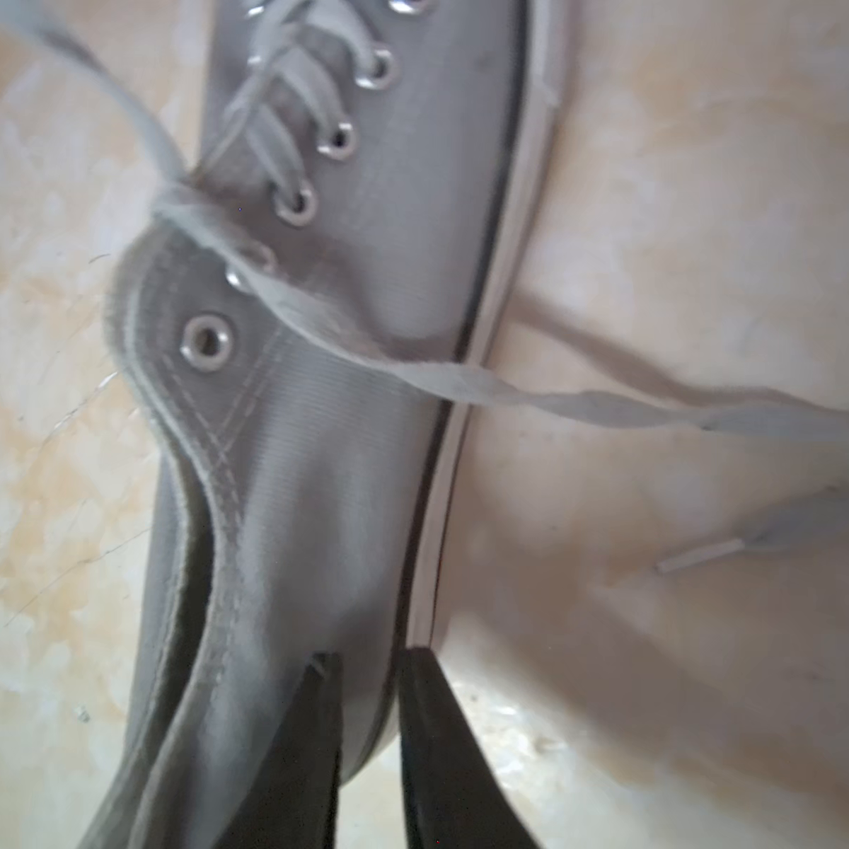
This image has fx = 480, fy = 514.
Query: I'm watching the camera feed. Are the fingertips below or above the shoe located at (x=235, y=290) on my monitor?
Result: In the image, the fingertips are below the shoe located at (x=235, y=290).
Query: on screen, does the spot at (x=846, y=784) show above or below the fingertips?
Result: The spot at (x=846, y=784) appears below the fingertips in the picture.
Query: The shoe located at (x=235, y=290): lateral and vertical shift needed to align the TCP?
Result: Jog 2.4 cm to the left and 6.9 cm up.
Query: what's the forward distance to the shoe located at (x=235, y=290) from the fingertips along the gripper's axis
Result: About 2.3 cm.
